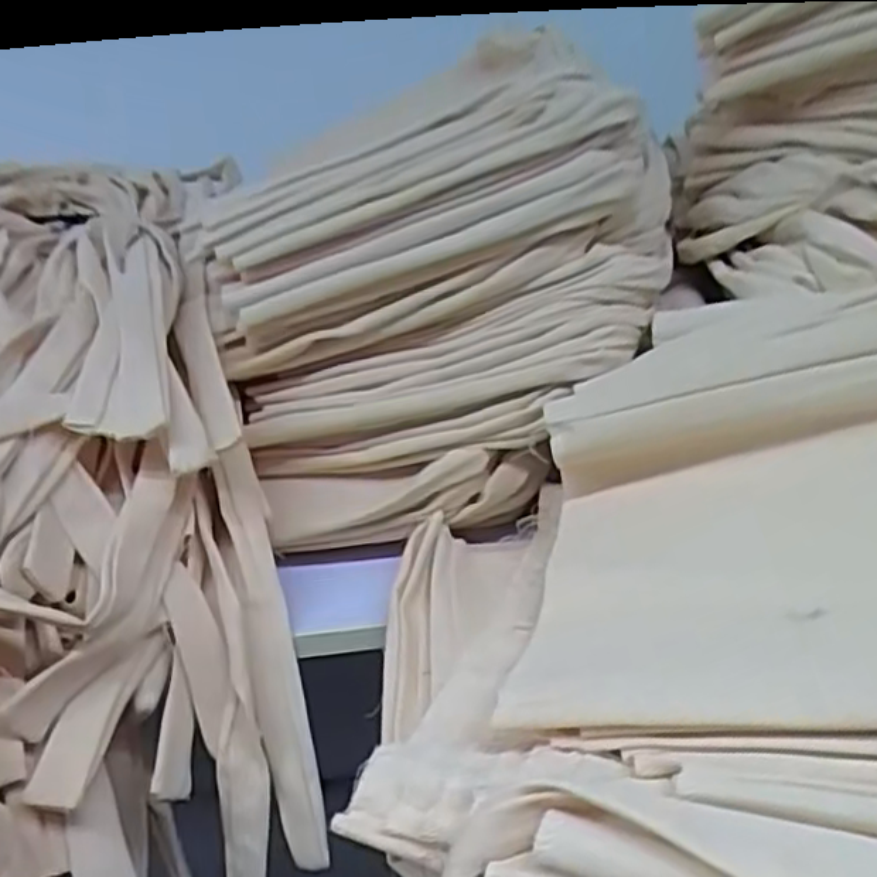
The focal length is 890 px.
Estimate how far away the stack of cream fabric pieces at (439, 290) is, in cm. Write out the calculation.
Endpoints: (485, 39), (485, 528)
Actual span: about 34.3 cm
Apparent span = 528 - 39 = 489 px
Depth = focal length * actual span / apparent span = 890 * 34.3 / 489 = 62.4 cm
